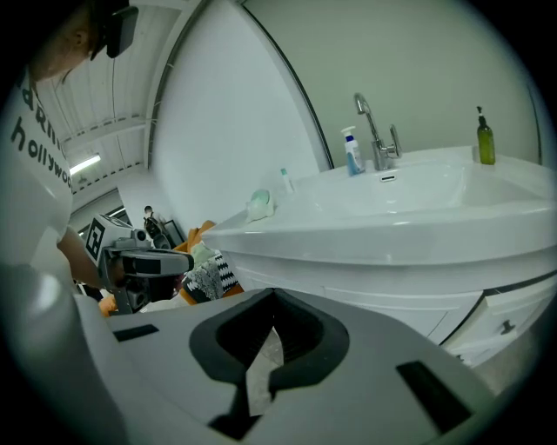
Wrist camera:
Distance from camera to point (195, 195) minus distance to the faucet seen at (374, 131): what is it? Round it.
The depth gap between the faucet seen at (374, 131) and the farther point (195, 195) is 107 cm.
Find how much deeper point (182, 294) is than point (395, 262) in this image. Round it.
Relative to the camera, point (182, 294) is deeper than point (395, 262) by 49 cm.
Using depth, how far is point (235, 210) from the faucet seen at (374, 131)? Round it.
The straight-line distance between point (235, 210) and the faucet seen at (374, 131) is 101 cm.
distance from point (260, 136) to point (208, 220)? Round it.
The segment joining point (260, 136) and point (208, 220) has a length of 119 cm.
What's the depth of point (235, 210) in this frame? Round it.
The z-distance from the camera to point (235, 210) is 105 cm.
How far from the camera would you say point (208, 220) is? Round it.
Along the camera's viewing axis, point (208, 220) is 145 cm out.
